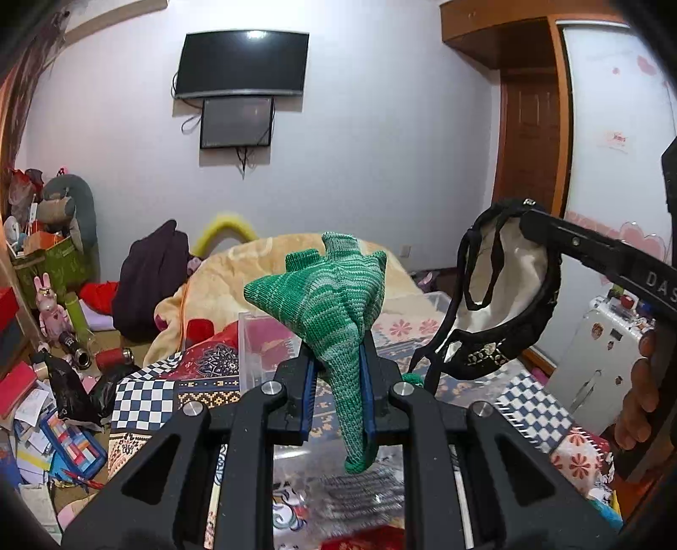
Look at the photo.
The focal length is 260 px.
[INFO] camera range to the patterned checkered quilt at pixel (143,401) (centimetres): 21
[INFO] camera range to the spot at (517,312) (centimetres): 13
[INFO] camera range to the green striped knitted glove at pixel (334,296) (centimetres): 10
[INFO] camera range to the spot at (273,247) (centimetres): 81
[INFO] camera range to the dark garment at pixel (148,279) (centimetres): 63
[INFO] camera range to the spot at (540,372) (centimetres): 103
